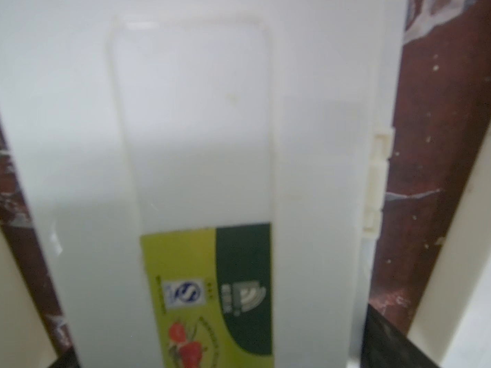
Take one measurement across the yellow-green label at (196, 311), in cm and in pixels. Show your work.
True size ≈ 3.0 cm
Edges: (155, 314), (271, 306)
Apparent size = √((271 - 155)² + (314 - 306)²) = 116 px
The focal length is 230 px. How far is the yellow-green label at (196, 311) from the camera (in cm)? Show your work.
Depth = focal length × true size / apparent size = 230 × 3.0 / 116 = 5.9 cm
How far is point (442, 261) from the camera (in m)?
0.097
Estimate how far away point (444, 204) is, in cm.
9.4
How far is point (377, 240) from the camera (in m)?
0.095
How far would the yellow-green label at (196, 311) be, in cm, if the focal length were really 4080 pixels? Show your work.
Depth = focal length × true size / apparent size = 4080 × 3.0 / 116 = 105.5 cm
